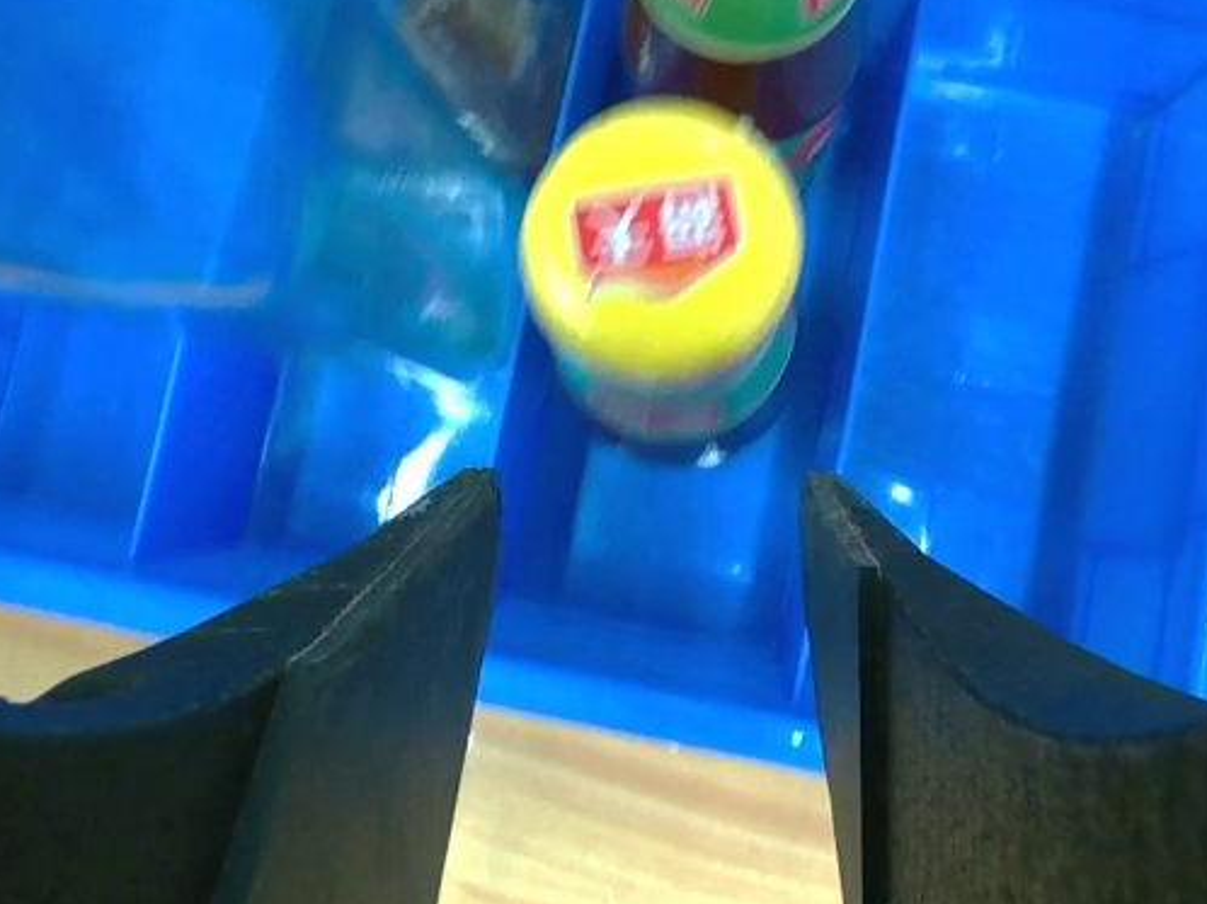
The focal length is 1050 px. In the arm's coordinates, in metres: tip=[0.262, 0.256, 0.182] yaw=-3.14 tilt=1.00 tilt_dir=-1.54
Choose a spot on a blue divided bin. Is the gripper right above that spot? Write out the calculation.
Blue divided bin: at (52, 456)
Going straight down, the gripper lands at: (690, 505)
Error right in the picture ≈ -0.194 m
Error up in the picture ≈ 0.013 m
Picture right, in the arm's axes = (cos(yaw), sin(yaw)) = (cos(-3.14), sin(-3.14)) = (-1.000, -0.002)
Picture up, in the arm's axes = (-sin(yaw), cos(yaw)) = (0.002, -1.000)
Move = error right × picture right + error up × picture up = -0.194 × (-1.000, -0.002) + 0.013 × (0.002, -1.000) = (0.194, -0.013) m
Goal = tip + move = (0.262, 0.256) + (0.194, -0.013) = (0.456, 0.243) m
Length of the move = √(0.194² + (-0.013)²) = 0.194 m
Lined up (within 0.02 m)? 0.194 ≥ 0.02, so no
